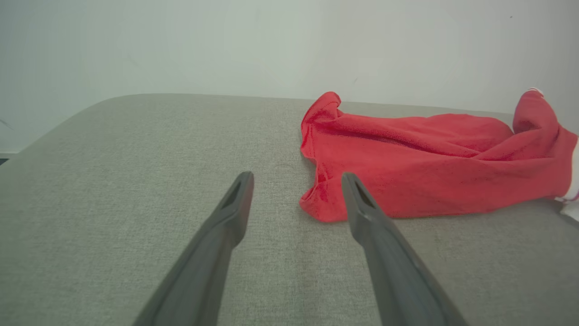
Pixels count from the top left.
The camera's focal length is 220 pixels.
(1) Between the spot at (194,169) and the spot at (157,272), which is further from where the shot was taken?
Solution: spot at (194,169)
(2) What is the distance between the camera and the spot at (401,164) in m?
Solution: 0.201
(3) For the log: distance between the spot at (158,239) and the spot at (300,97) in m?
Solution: 0.538
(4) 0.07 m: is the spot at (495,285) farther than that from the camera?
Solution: yes
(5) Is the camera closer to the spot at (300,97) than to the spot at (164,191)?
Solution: no
